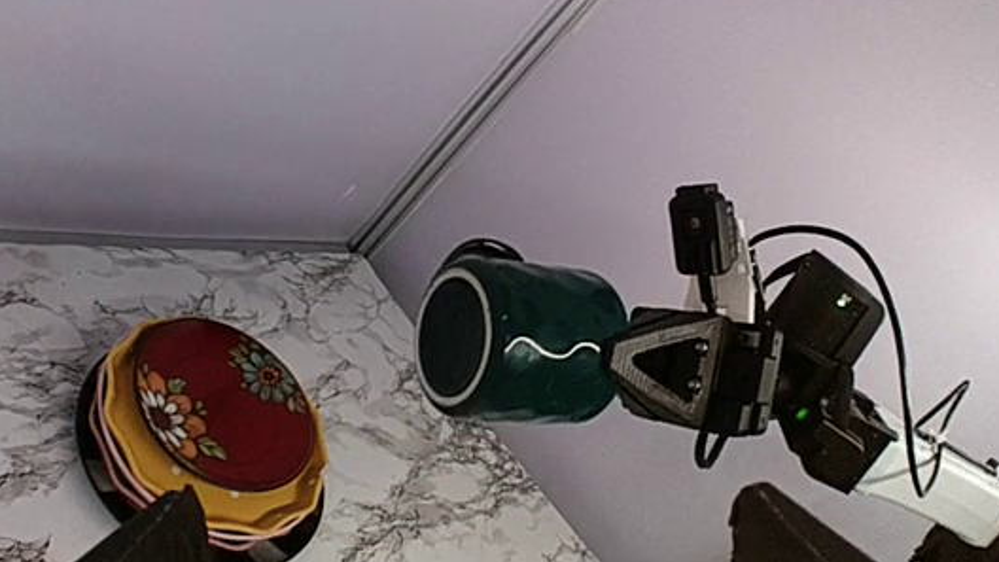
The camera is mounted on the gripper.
Compared with panning right, does panning the camera left carry more or less chance of the dark red floral plate at pixel x=226, y=405 blocking the middle of the view?
more
If air were blown at the dark red floral plate at pixel x=226, y=405 from the photo's middle outward, which way would the dark red floral plate at pixel x=226, y=405 be pushed, left or right?
left
